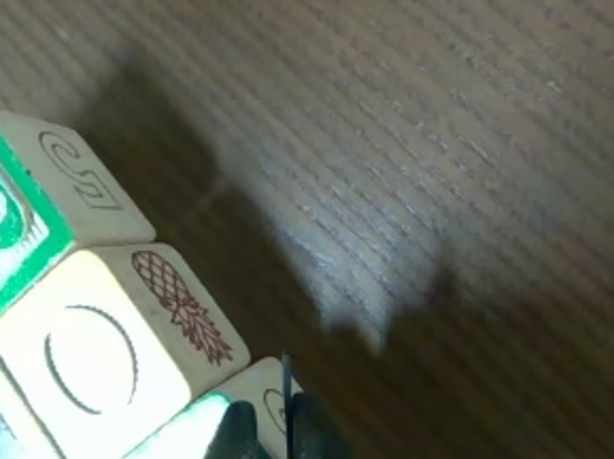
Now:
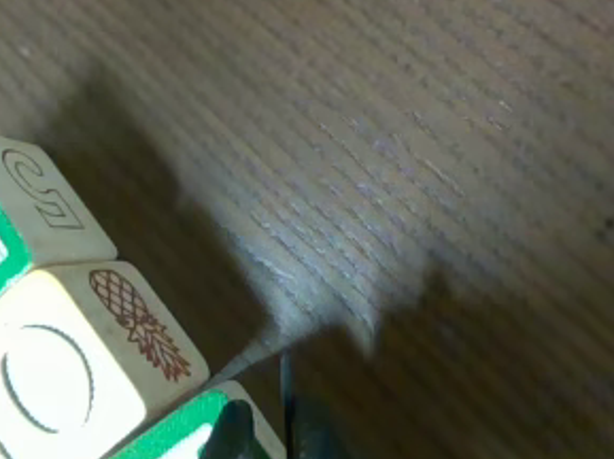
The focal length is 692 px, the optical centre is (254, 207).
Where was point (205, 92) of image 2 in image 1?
[244, 73]
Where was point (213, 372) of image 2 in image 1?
[254, 357]
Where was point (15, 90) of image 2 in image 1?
[53, 72]
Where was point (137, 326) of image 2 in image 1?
[179, 308]
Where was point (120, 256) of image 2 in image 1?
[159, 237]
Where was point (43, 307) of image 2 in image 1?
[86, 287]
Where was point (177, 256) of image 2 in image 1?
[215, 238]
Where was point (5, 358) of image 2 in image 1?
[48, 338]
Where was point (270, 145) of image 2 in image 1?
[311, 127]
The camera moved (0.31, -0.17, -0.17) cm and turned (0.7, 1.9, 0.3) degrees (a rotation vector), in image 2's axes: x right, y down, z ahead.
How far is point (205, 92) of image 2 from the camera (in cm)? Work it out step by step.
Match in image 1: (244, 73)
Lens distortion: small
Without the rotation = (244, 73) rotated by (-0.7, -1.9, -0.3) degrees = (220, 82)
Shift in x = 220 − 205 = 15 px
Pixels from centre = 220 − 254 = -34 px
Depth = (focal length × move right − pixels from centre × move ahead) / shift = (692 × 0.31 − (-34) × (-0.17)) / 15 = (214.52 − 5.78) / 15 = 208.74 / 15 = 13.9 cm
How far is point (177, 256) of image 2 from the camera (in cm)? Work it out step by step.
Match in image 1: (215, 238)
Lens distortion: small
Without the rotation = (215, 238) rotated by (-0.7, -1.9, -0.3) degrees = (192, 247)
Shift in x = 192 − 177 = 15 px
Pixels from centre = 192 − 254 = -62 px
Depth = (focal length × move right − pixels from centre × move ahead) / shift = (692 × 0.31 − (-62) × (-0.17)) / 15 = (214.52 − 10.54) / 15 = 203.98 / 15 = 13.6 cm
